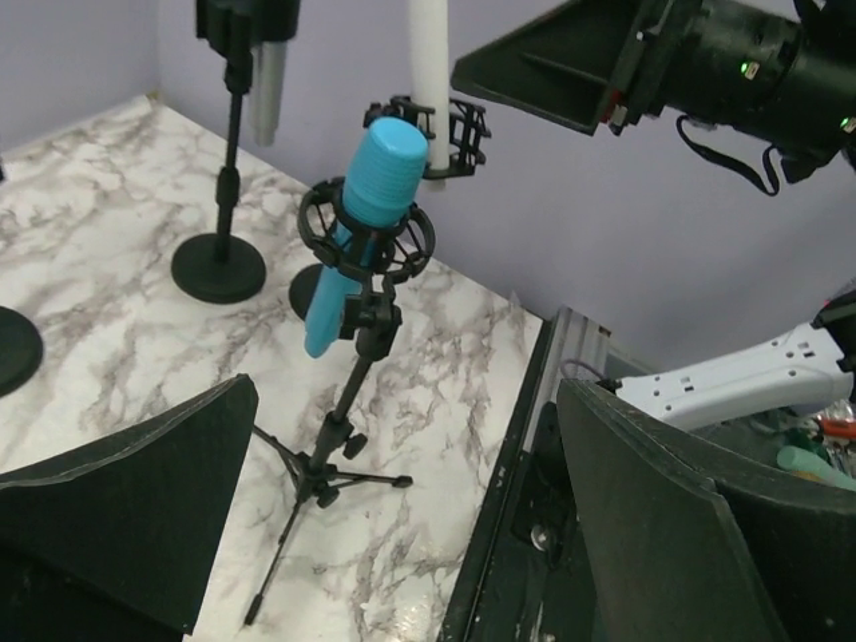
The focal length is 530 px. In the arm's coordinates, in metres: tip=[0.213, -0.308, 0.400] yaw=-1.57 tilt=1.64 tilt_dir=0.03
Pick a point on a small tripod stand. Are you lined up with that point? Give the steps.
Small tripod stand: at (372, 313)
Going straight down, the gripper lands: below the picture
Gap right in the picture ≈ 0.005 m
Gap up in the picture ≈ 0.128 m
Picture right, in the arm's axes = (cos(yaw), sin(yaw)) = (cos(-1.57), sin(-1.57)) = (0.001, -1.000)
Picture up, in the arm's axes = (-sin(yaw), cos(yaw)) = (1.000, 0.001)
Move = gap right × picture right + gap up × picture up = 0.005 × (0.001, -1.000) + 0.128 × (1.000, 0.001) = (0.128, -0.005) m
Goal = tip + move = (0.213, -0.308) + (0.128, -0.005) = (0.341, -0.313) m
Length of the move = √(0.128² + (-0.005)²) = 0.128 m
Lined up (within 0.02 m)? 0.128 ≥ 0.02, so no
